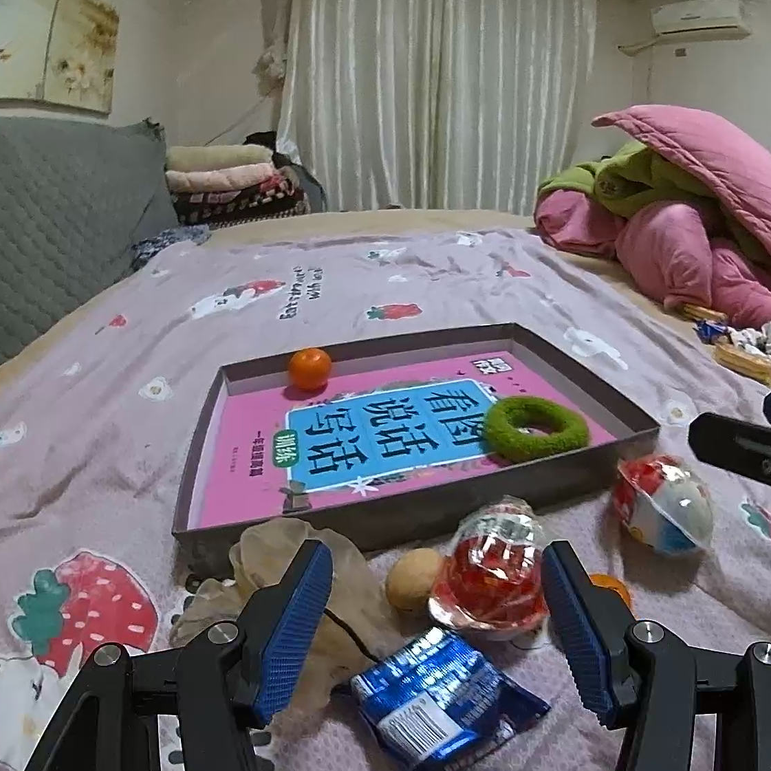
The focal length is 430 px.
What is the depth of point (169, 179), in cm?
130.7
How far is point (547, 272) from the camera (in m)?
0.722
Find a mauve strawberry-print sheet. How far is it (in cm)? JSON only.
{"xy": [89, 439], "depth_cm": 28.1}
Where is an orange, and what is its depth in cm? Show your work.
Pixel: (307, 368)
Opposite edges: (310, 348), (310, 391)
Size in pixels = 391 − 348 = 43 px
Physical size ≈ 3.8 cm
Distance = focal length × physical size ÷ size in pixels = 430 × 3.8 ÷ 43 = 38.0 cm
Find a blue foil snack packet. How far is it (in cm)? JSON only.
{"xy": [437, 706], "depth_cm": 13.6}
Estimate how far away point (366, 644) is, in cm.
14.8
